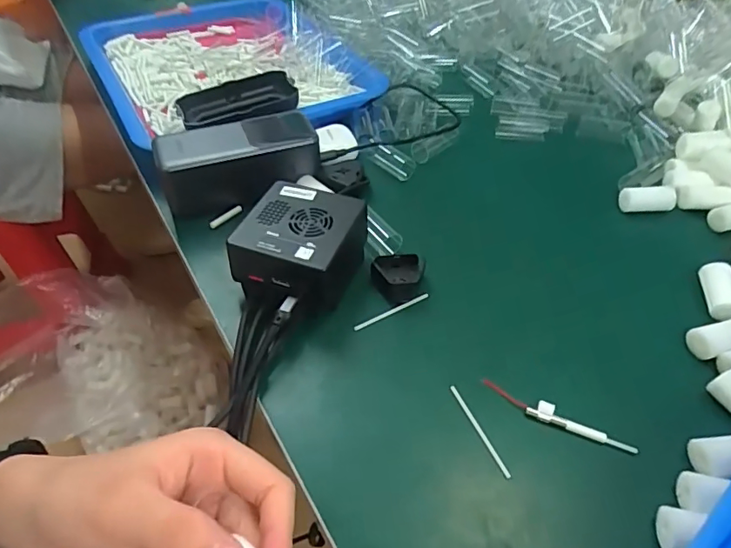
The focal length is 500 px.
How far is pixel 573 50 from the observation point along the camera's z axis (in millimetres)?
614

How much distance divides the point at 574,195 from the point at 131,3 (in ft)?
2.745

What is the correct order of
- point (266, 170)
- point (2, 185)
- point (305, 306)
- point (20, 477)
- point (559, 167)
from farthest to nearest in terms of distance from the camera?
1. point (2, 185)
2. point (559, 167)
3. point (266, 170)
4. point (305, 306)
5. point (20, 477)

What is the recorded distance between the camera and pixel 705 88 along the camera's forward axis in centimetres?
51.4

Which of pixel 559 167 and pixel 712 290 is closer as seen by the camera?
pixel 712 290

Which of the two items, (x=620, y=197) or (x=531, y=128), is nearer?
(x=620, y=197)

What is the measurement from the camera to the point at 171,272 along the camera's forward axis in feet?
4.562

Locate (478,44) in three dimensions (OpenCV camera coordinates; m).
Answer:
(0.141, -0.287, 0.631)

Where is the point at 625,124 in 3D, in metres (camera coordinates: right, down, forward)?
(0.258, -0.148, 0.500)

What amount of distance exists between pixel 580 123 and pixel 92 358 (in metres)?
0.955

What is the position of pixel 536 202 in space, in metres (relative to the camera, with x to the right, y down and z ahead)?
(0.157, -0.066, 0.463)

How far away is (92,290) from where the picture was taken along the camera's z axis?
37.26 inches

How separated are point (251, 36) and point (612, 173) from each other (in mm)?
468

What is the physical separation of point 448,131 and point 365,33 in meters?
0.252

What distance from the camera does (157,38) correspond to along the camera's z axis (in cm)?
63.3

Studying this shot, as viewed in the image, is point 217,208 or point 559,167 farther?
point 559,167

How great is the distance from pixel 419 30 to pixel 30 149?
651 millimetres

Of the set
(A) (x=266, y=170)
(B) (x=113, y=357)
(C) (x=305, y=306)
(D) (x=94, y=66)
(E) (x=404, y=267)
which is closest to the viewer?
(C) (x=305, y=306)

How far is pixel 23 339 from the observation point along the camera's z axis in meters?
0.970

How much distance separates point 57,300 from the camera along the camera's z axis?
94.9 centimetres

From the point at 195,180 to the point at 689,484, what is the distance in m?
0.379

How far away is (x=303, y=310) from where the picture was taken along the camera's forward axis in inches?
13.34

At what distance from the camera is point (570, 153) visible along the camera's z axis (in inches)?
18.78
